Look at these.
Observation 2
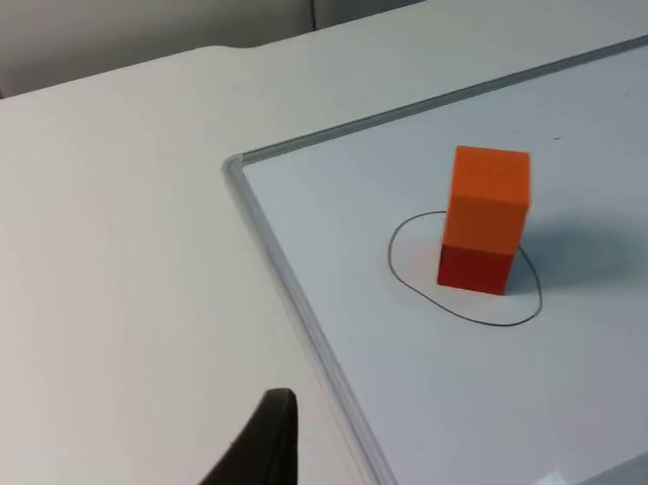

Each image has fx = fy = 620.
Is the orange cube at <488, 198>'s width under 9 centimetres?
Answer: yes
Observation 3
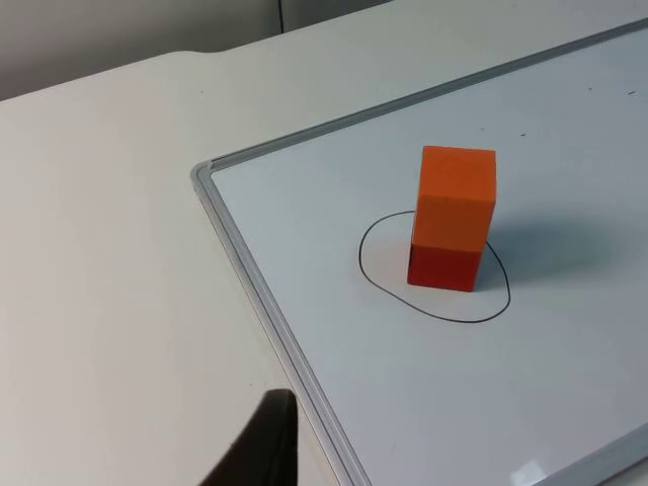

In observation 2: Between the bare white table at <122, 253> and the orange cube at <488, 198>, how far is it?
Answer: The distance from the orange cube at <488, 198> to the bare white table at <122, 253> is 30.4 centimetres.
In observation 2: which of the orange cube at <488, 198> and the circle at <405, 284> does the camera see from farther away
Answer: Of the orange cube at <488, 198> and the circle at <405, 284>, the more remote from the camera is the circle.
